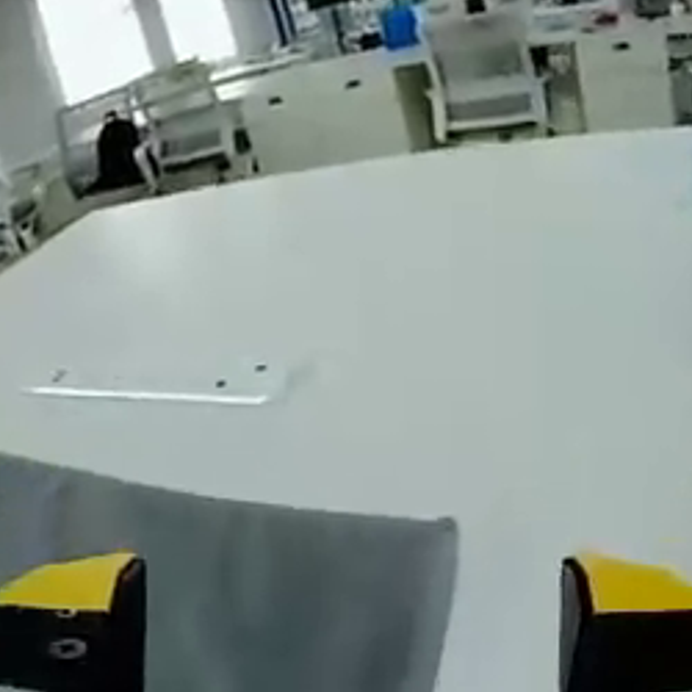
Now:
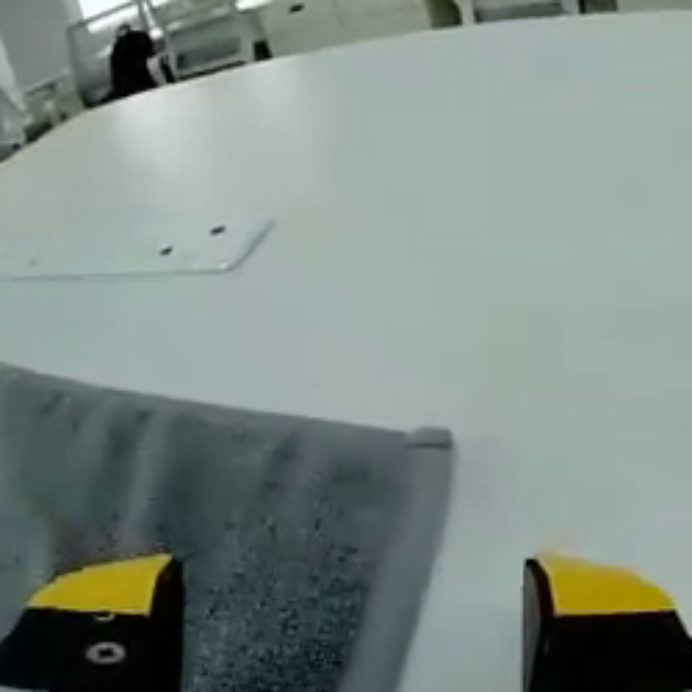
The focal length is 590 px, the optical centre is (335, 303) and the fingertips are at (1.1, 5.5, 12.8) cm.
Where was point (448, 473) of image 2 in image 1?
[454, 555]
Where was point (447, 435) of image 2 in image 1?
[451, 522]
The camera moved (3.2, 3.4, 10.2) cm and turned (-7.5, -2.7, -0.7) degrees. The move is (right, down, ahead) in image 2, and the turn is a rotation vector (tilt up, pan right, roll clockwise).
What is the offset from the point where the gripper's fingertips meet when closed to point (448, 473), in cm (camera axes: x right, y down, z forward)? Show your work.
Same point in image 1: (454, 555)
Lens distortion: too large to triangulate
Estimated depth ≈ 16.9 cm
Right of the camera ≈ 3.4 cm
Down from the camera ≈ 5.1 cm
From the fingertips = (right, down, depth) − fingertips = (3.4, 5.1, 16.9) − (1.1, 5.5, 12.8) = (2.3, -0.4, 4.1) cm
Between the fingers? no
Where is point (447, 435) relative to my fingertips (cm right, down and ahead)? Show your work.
Same point in image 1: (451, 522)
Lens distortion: too large to triangulate
Estimated depth ≈ 18.1 cm
Right of the camera ≈ 3.5 cm
Down from the camera ≈ 4.2 cm
From the fingertips = (right, down, depth) − fingertips = (3.5, 4.2, 18.1) − (1.1, 5.5, 12.8) = (2.4, -1.3, 5.3) cm
Between the fingers? no
